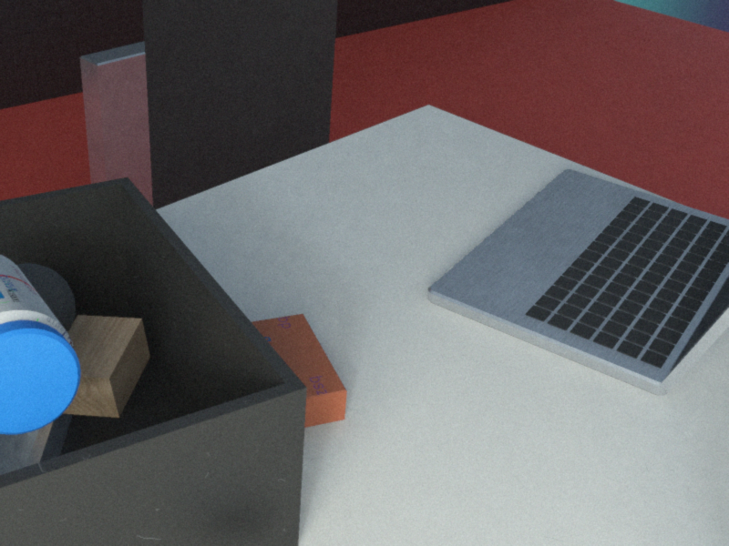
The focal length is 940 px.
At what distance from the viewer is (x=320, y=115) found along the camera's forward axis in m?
1.631

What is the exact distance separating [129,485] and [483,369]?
32.5 cm

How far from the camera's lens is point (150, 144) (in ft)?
6.537

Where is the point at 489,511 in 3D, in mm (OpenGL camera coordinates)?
(77, -148, -582)

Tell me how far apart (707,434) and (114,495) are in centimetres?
41.7

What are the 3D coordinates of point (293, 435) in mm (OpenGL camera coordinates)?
(-37, -86, -495)

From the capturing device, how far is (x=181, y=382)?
2.099 ft

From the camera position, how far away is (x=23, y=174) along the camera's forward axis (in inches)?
109.62

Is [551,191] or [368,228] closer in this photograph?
[368,228]

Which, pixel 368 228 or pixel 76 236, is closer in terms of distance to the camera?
pixel 76 236

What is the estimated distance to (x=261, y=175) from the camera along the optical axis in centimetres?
94.6

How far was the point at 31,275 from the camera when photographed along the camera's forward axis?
1.875ft

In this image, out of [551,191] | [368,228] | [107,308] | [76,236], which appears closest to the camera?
[76,236]

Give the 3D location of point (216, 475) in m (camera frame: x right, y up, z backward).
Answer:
(-0.075, -0.103, -0.479)

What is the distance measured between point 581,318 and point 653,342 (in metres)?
0.057

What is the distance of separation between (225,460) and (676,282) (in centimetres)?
47.9

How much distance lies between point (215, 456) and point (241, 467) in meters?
0.020

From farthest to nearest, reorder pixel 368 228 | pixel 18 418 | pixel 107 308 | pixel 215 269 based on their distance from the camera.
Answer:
pixel 368 228, pixel 215 269, pixel 107 308, pixel 18 418

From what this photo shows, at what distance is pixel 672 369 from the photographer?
26.64 inches

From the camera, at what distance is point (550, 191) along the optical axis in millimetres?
937

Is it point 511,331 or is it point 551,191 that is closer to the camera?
point 511,331

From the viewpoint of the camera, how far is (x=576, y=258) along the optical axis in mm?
828

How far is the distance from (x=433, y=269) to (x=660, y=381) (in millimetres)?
220
